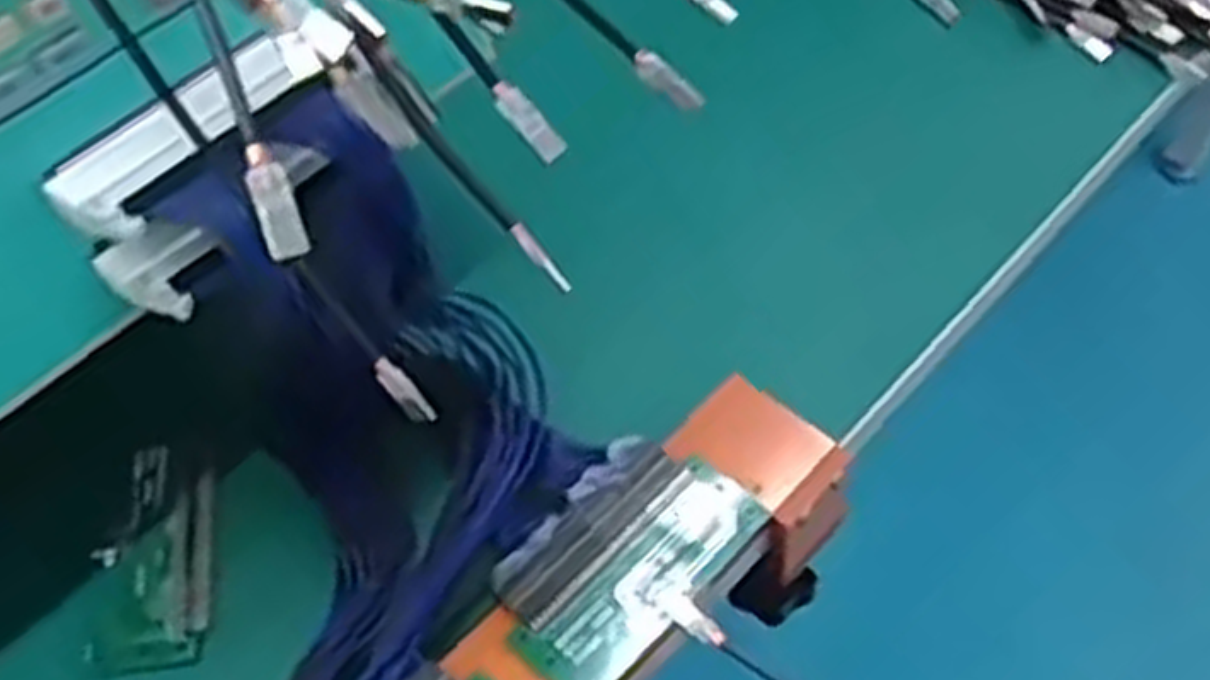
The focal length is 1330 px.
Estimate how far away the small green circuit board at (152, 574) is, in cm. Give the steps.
Endpoints: (164, 445), (148, 672)
True size ≈ 8.2 cm
Size in pixels = √((164 − 148)² + (672 − 445)²) = 228 px
Depth = focal length × true size / size in pixels = 1330 × 8.2 / 228 = 47.8 cm
